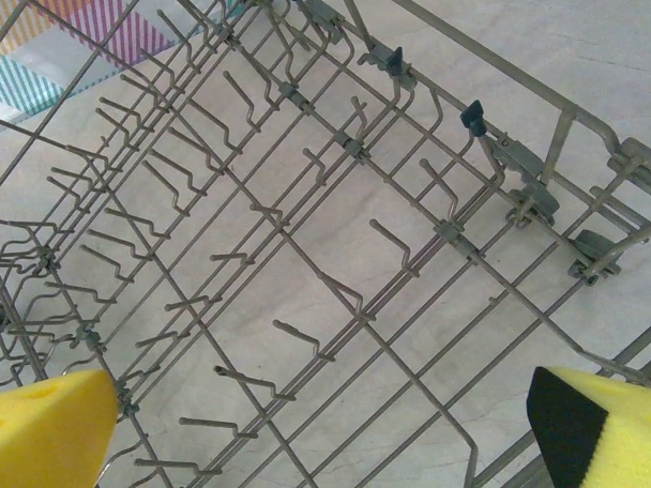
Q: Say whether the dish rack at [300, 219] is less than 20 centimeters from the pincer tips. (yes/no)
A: No.
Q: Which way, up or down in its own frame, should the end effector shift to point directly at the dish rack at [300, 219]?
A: Down.
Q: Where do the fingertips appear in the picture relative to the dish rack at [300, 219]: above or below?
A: Below.
